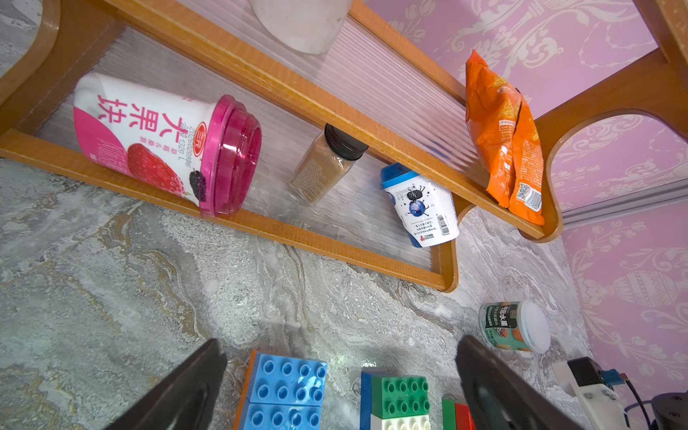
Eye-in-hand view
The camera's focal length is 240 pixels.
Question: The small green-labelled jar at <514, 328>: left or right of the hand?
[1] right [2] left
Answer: 1

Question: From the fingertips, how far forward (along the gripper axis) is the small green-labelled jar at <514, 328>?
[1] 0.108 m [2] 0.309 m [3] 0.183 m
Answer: 3

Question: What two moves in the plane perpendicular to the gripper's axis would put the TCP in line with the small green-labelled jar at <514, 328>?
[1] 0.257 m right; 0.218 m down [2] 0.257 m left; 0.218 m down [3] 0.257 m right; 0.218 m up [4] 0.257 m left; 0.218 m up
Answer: 1

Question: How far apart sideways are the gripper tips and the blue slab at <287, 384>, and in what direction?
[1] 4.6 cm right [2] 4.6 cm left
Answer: 2

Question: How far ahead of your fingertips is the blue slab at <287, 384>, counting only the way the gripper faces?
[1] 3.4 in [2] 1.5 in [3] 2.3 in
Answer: 3

